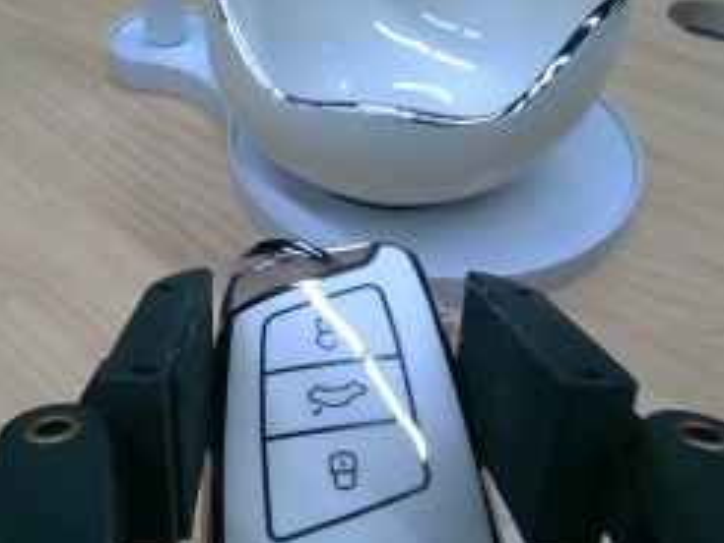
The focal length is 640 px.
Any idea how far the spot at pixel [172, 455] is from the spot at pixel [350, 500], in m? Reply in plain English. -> A string stretched from the spot at pixel [172, 455] to the spot at pixel [350, 500] would measure 0.023 m.
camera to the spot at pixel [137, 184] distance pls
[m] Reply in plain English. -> In this image, the depth of the spot at pixel [137, 184] is roughly 0.261 m.
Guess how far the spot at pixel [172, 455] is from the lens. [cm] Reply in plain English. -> Along the camera's viewing axis, the spot at pixel [172, 455] is 7.2 cm out.
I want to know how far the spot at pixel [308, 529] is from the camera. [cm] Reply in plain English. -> The spot at pixel [308, 529] appears at a camera distance of 7.6 cm.
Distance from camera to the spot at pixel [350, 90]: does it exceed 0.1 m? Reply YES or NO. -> YES
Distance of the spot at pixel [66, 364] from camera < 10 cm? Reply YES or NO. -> NO
